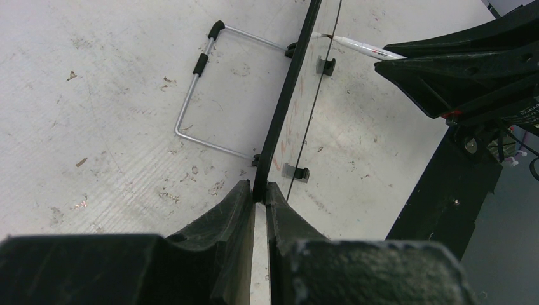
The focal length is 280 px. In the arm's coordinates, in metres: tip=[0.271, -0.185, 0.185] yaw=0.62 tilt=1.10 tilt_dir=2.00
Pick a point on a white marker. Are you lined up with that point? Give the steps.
White marker: at (365, 49)
Where the gripper would land, going straight down: (210, 197)
Gap right in the picture ≈ 0.124 m
Gap up in the picture ≈ 0.141 m
Picture right, in the arm's axes = (cos(yaw), sin(yaw)) = (cos(0.62), sin(0.62)) = (0.814, 0.581)
Picture up, in the arm's axes = (-sin(yaw), cos(yaw)) = (-0.581, 0.814)
Move = gap right · picture right + gap up · picture up = 0.124 · (0.814, 0.581) + 0.141 · (-0.581, 0.814) = (0.019, 0.187) m
Goal = tip + move = (0.271, -0.185) + (0.019, 0.187) = (0.290, 0.002) m
Length of the move = √(0.019² + 0.187²) = 0.188 m
Lined up (within 0.02 m)? 0.188 ≥ 0.02, so no
